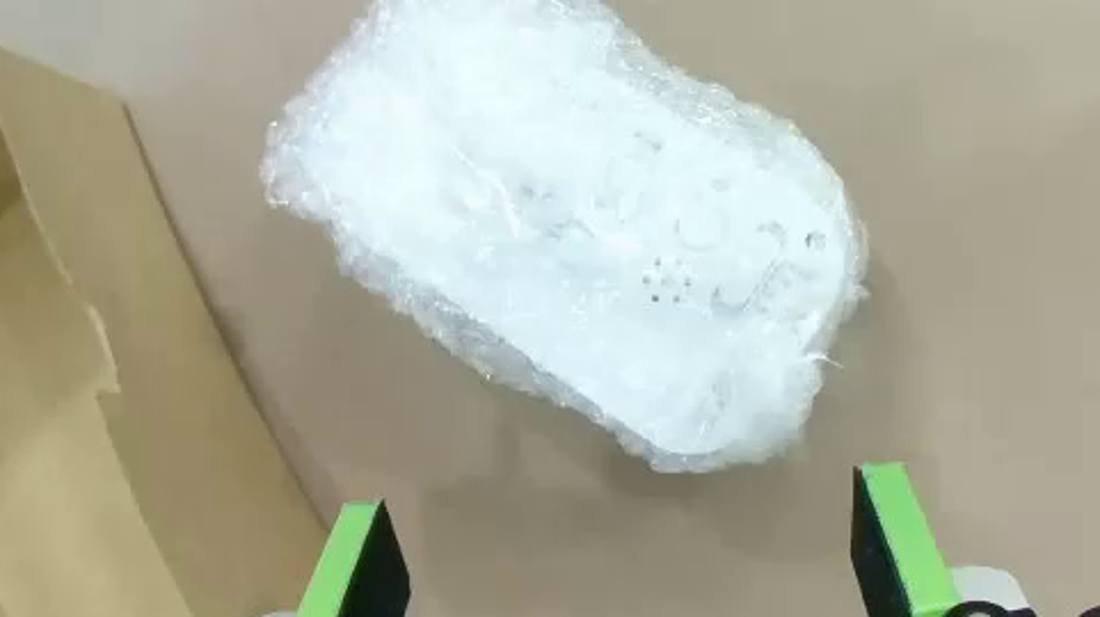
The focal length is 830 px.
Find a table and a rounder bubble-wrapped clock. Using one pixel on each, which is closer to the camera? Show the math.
Table: pixel (1064, 165), depth: about 23.3 cm
Rounder bubble-wrapped clock: pixel (572, 197), depth: about 19.2 cm
Compare the depths: 19.2 < 23.3
Answer: rounder bubble-wrapped clock
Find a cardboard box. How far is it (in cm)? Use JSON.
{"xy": [12, 396], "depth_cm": 28.4}
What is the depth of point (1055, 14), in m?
0.24
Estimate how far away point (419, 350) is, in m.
0.26
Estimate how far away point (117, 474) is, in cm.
27.1
